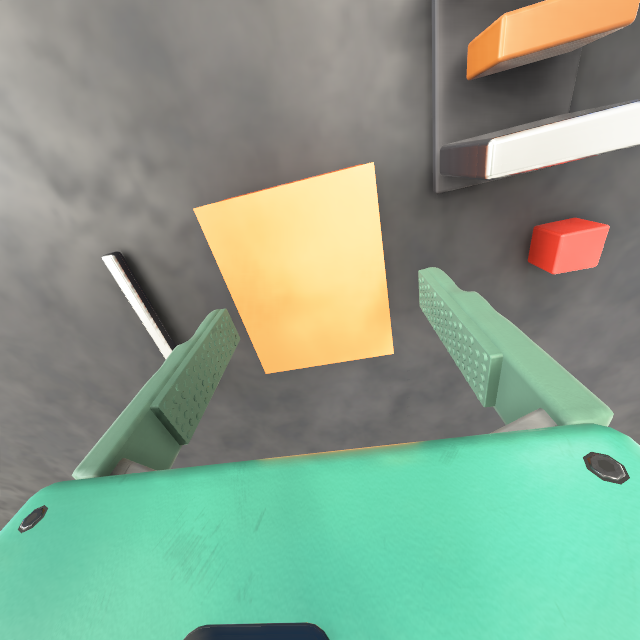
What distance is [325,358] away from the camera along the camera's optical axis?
0.210m

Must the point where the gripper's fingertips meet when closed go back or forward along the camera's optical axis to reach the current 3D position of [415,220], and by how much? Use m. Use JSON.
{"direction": "forward", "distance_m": 0.057}

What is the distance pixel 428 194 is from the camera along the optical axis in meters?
0.194

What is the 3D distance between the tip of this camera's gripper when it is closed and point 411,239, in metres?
0.113

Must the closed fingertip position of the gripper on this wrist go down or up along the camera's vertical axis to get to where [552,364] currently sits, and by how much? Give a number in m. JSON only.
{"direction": "down", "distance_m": 0.018}

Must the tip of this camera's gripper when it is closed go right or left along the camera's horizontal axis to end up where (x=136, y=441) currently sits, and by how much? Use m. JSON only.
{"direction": "left", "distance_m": 0.058}

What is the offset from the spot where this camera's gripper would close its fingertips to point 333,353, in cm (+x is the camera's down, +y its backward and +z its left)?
(3.3, -6.1, -1.0)

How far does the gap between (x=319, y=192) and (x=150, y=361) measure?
257 mm

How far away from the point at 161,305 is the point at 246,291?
0.120 metres

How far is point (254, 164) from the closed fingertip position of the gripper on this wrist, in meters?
0.121

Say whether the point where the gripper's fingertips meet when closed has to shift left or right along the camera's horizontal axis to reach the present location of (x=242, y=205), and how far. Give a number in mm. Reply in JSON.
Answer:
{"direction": "left", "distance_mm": 46}

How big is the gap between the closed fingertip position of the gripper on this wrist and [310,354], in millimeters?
71

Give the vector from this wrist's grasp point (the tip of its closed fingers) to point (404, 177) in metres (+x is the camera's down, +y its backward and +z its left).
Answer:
(-0.096, -0.043, -0.060)

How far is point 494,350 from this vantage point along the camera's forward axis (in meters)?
0.076

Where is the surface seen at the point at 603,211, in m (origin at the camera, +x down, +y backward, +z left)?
(-0.081, -0.197, -0.213)

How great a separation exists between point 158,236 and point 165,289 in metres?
0.048

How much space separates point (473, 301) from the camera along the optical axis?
9.7cm

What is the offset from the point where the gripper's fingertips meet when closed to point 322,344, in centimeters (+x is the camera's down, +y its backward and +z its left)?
(2.6, -5.7, -0.1)

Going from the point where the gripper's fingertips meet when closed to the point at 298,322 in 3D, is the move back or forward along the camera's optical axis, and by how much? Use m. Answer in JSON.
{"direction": "forward", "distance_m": 0.047}

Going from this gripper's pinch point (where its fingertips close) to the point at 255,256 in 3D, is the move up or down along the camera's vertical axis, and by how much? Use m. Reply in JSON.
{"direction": "up", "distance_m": 0.034}
